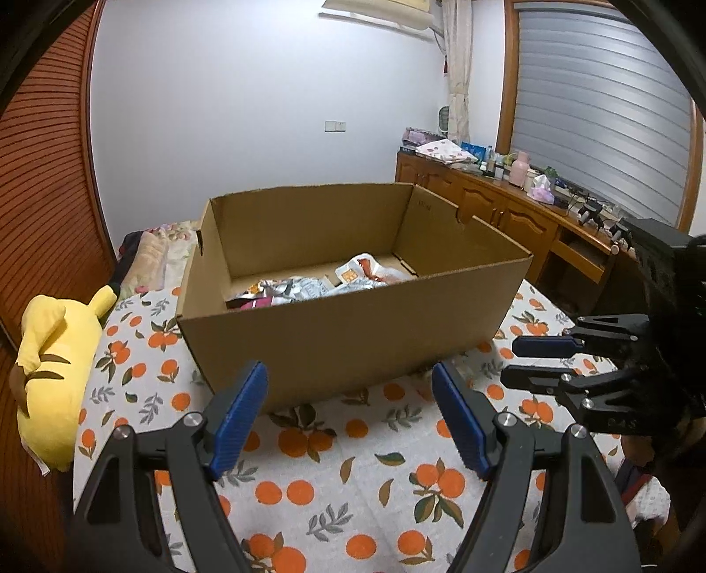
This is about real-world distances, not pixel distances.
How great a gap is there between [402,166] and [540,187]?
1247mm

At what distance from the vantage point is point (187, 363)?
0.241 meters

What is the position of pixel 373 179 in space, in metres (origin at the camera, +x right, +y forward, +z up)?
(0.195, 2.220, 0.988)

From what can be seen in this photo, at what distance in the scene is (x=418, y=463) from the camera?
0.600 ft

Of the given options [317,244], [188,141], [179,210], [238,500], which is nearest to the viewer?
[238,500]

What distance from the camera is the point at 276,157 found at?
1789mm

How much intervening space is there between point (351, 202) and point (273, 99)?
176.2cm

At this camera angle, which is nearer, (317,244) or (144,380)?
(144,380)

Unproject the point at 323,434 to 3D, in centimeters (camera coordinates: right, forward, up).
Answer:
(-2.3, 20.2, -11.7)

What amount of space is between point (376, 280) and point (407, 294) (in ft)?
0.578

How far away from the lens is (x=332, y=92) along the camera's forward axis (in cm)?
162.3

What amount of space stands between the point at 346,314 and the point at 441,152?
194.6 centimetres

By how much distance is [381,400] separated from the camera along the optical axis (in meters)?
0.232

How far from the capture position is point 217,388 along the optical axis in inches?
6.62

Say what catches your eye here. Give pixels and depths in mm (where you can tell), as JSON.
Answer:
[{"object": "orange-print tablecloth", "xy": [353, 485], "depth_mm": 166}, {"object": "open cardboard box", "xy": [353, 335], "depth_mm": 184}, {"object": "wooden sideboard", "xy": [508, 212], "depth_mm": 1299}, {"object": "yellow plush toy", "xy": [58, 353]}]

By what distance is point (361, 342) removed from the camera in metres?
0.192

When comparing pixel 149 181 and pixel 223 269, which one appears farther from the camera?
pixel 149 181

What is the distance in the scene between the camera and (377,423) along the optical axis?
21.3 centimetres
